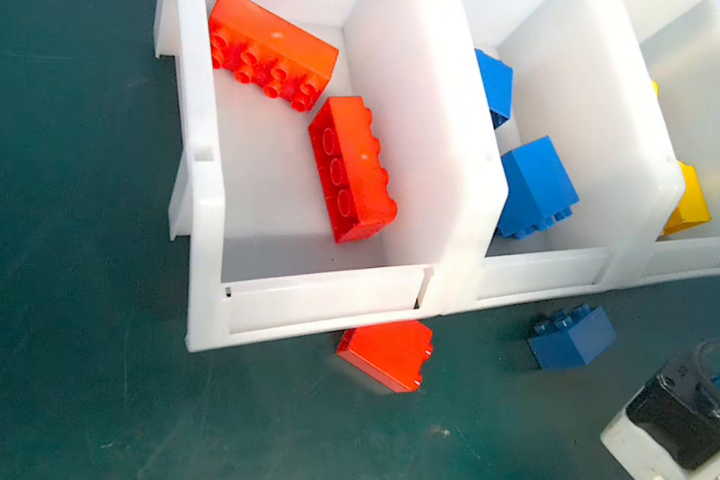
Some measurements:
### If the picture were gradually cropped from its right side, which of the red lego at (387,352) or the blue lego at (572,337) would survive longer?
A. the red lego B. the blue lego
A

### To slide the blue lego at (572,337) until it touches the red lego at (387,352), which way, left or right, must the blue lego at (572,337) be pushed as seen in the image?
A. right B. left
B

